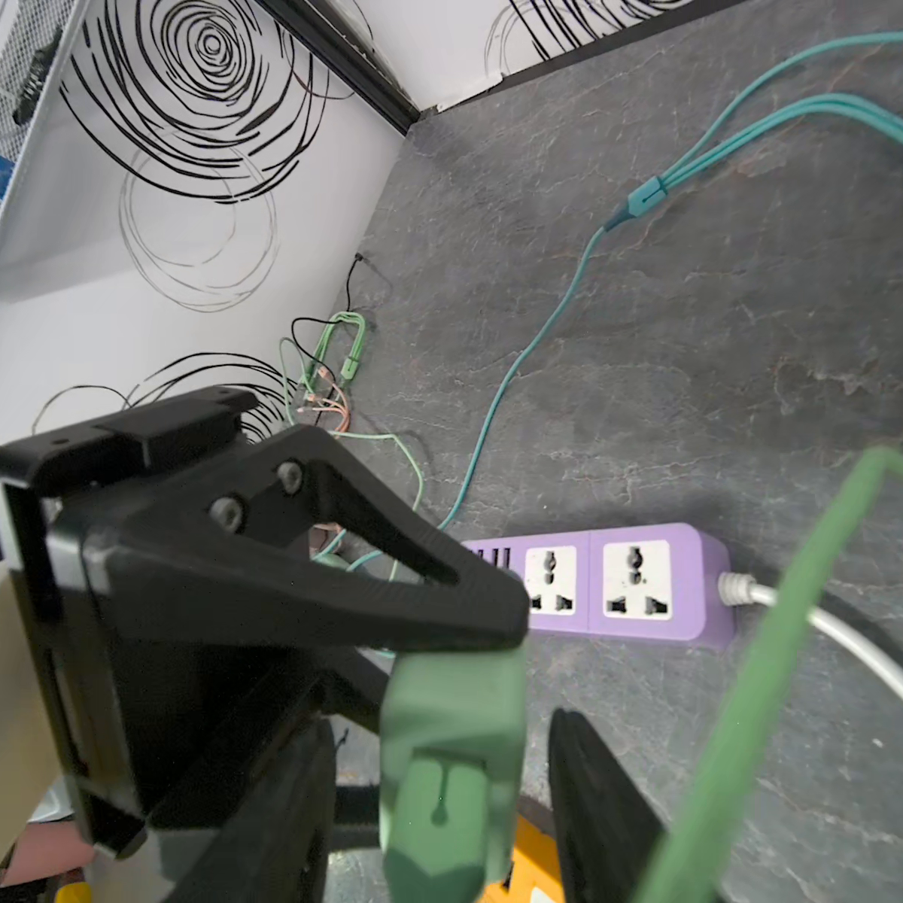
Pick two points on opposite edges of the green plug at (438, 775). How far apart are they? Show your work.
Actual size ≈ 2.4 cm
Opposite edges: (381, 775), (521, 775)
Size in the image = 521 − 381 = 140 px
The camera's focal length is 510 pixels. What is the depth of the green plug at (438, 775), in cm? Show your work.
Depth = focal length × actual size / size in the image = 510 × 2.4 / 140 = 8.7 cm
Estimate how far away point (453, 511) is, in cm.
39.5
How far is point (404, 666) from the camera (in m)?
0.095
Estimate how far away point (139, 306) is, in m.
0.659
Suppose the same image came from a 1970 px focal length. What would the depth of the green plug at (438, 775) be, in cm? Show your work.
Depth = focal length × actual size / size in the image = 1970 × 2.4 / 140 = 33.8 cm
